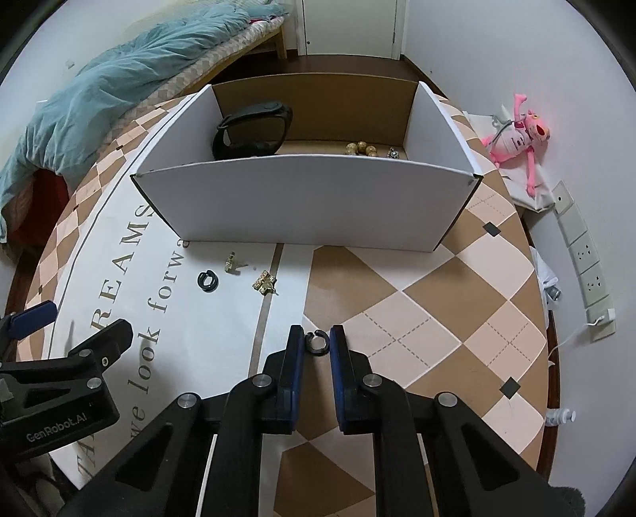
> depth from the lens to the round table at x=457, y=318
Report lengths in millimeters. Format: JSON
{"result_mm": 131}
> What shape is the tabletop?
The tabletop is round.
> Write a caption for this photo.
A robot gripper works above a table scattered with small jewellery and an open box.
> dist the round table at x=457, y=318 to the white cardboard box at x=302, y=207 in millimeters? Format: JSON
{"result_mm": 112}
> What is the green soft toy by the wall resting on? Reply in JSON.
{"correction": "The soft toy is pink, not green", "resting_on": "a white, cloth-like or bag-like item"}
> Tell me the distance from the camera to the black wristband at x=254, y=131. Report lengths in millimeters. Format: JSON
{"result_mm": 198}
